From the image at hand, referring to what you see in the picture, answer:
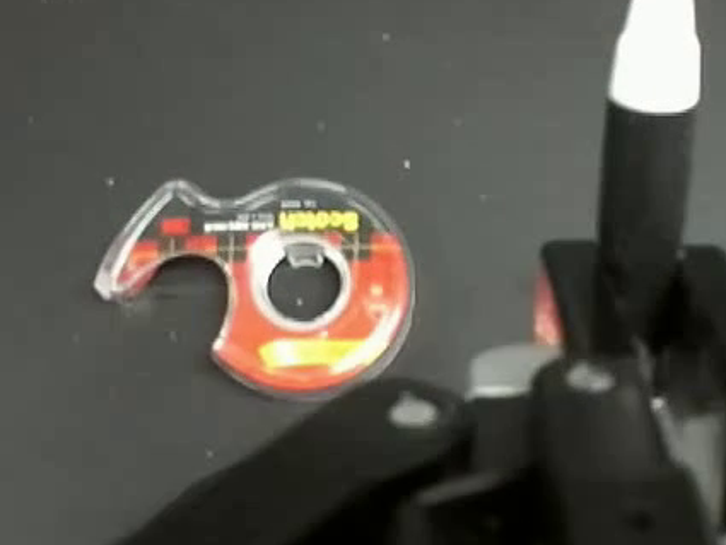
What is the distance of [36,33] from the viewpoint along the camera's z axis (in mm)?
408

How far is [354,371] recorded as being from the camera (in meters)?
0.366

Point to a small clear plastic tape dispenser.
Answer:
(374, 299)

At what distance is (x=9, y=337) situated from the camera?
0.381 meters

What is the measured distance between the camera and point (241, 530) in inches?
4.13

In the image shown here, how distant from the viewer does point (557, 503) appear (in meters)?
0.102

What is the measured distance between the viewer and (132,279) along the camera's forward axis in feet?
1.253

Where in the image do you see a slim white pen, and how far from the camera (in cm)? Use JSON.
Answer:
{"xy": [653, 52], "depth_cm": 14.6}

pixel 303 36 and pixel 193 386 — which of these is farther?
pixel 303 36

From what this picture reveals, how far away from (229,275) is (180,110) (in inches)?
2.41

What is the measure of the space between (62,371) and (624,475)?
29.4cm

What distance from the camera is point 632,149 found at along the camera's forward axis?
0.151 metres

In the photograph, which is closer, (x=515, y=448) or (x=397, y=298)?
(x=515, y=448)

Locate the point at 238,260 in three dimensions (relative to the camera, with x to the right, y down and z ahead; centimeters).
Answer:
(-3.7, -0.4, 37.7)

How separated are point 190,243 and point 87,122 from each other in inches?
2.17

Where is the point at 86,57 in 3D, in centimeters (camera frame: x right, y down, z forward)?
(-8.9, -7.0, 40.6)

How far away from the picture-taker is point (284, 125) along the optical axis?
399 mm
